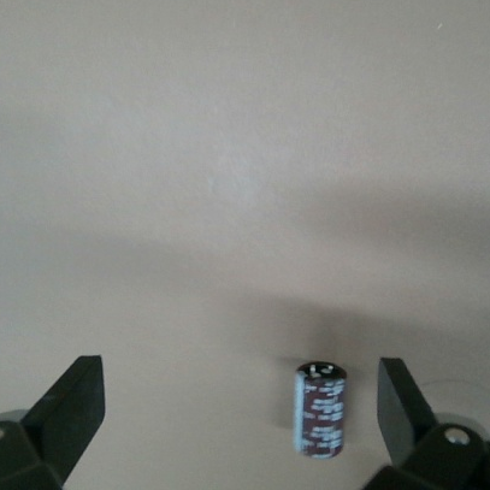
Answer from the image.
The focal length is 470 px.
> the depth at the capacitor near x=320, y=381 (centimeters)? Answer in a sentence.
The capacitor near x=320, y=381 sits about 26.5 cm away.
> With the gripper opened to 1 cm, will the capacitor near x=320, y=381 fit between the fingers? True or false?
false
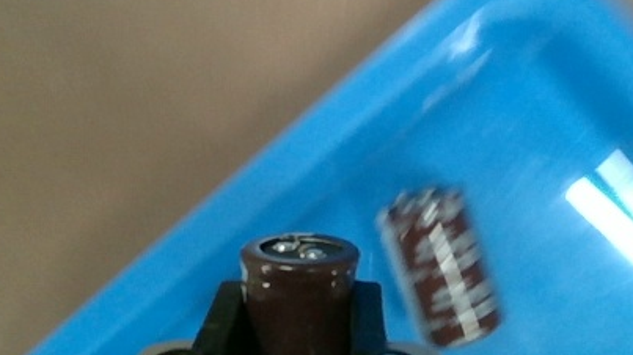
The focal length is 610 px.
> the depth at the dark brown capacitor near x=431, y=242 (centimeters)? Answer in a sentence.
The dark brown capacitor near x=431, y=242 sits about 19.1 cm away.
> With the gripper opened to 4 cm, will the dark brown capacitor near x=431, y=242 fit between the fingers? True or false?
true
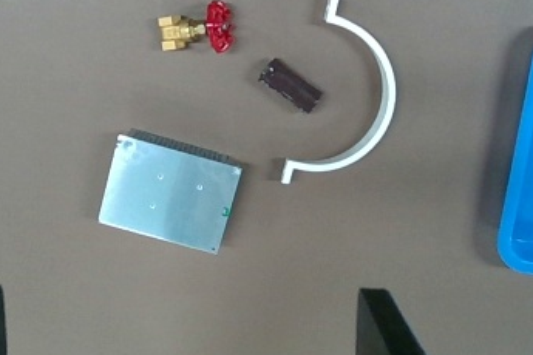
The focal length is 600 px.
> the depth at the small dark chip near x=280, y=76 (centimeters)? Answer in a sentence.
The small dark chip near x=280, y=76 sits about 60.3 cm away.
> With the gripper opened to 7.4 cm, will the silver metal box near x=170, y=192 fit between the fingers? True or false?
false
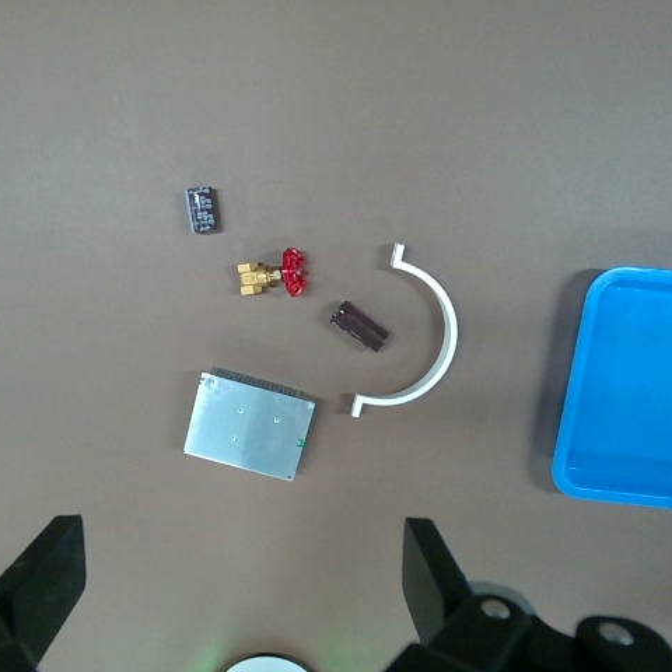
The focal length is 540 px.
> the depth at the small dark chip near x=199, y=196 (centimeters)? Answer in a sentence.
The small dark chip near x=199, y=196 sits about 58.0 cm away.
